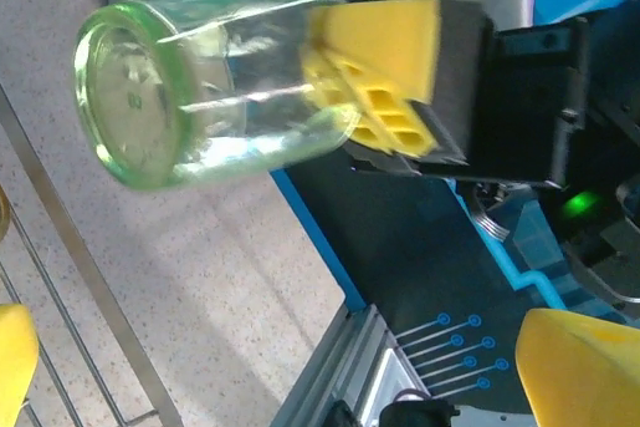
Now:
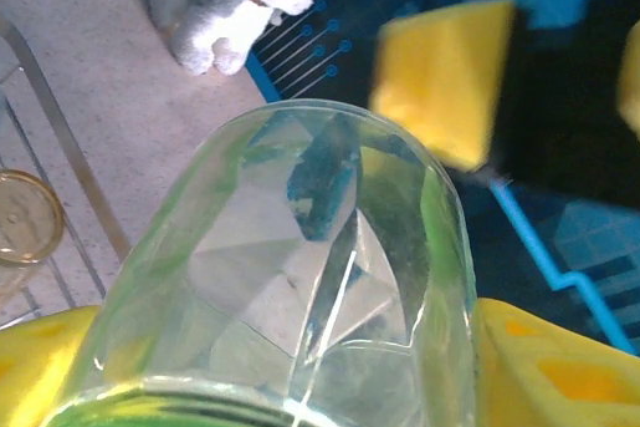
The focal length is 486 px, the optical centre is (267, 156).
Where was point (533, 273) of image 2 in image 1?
[494, 273]
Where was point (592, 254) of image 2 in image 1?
[548, 252]
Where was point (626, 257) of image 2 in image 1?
hidden
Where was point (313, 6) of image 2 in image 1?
hidden
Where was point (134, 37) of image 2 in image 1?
hidden
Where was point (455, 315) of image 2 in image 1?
moved
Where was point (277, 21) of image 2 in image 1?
hidden
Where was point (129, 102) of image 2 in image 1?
hidden
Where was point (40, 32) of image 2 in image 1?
out of view
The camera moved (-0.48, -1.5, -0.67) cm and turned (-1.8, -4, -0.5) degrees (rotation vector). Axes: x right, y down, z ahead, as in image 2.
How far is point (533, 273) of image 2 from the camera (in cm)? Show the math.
Same point in image 1: (494, 273)
Lens distortion: small
Corrected for the turn = (494, 273) rotated by (1.8, 4, 0.5) degrees = (534, 263)
Shift in y = 263 - 273 = -10 px
Pixels from centre = 263 - 156 = 107 px
Depth = (focal length × move down - pixels from centre × move ahead) / shift = (486 × (-1.5) - 107 × (-0.67)) / (-10) = (-729 - (-71.69)) / (-10) = -657.31 / (-10) = 65.7 cm
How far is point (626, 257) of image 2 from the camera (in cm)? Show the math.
Same point in image 1: hidden, so can't triangulate
Depth by eye ≈ 60.6 cm
